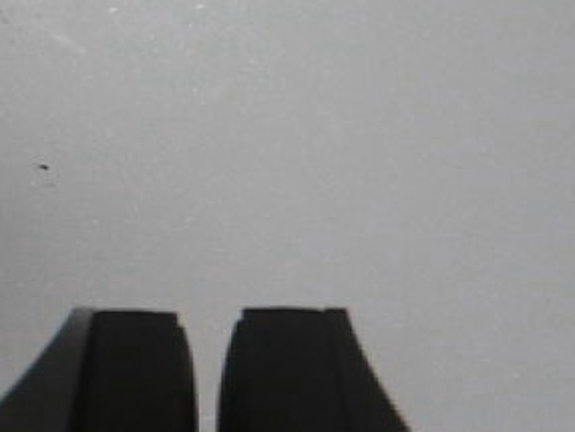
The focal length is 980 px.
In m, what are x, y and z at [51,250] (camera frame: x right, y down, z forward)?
(-0.073, 0.011, 0.300)

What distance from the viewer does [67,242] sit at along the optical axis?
30.1cm

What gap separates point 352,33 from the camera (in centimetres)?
31.6

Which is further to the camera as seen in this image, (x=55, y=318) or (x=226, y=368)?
(x=55, y=318)

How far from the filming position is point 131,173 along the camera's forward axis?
12.02 inches

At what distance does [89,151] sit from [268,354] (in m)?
0.214

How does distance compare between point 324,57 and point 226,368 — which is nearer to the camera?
point 226,368

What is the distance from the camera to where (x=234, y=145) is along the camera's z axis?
0.308 m

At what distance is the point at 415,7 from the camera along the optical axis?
31.8 centimetres

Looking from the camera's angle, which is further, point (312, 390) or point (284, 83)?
point (284, 83)

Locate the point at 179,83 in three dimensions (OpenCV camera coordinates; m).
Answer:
(-0.034, -0.042, 0.311)

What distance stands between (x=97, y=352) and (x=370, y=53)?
226 millimetres

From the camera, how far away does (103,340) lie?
106 millimetres

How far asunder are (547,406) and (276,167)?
105 millimetres

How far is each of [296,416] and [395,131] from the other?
8.82 inches

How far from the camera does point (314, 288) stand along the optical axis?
30.1cm

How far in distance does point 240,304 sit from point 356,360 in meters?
0.197

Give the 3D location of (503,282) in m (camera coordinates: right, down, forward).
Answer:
(0.064, 0.019, 0.302)

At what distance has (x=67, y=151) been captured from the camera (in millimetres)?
306

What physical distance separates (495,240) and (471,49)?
6.1 centimetres

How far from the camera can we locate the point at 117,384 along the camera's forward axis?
0.098 m
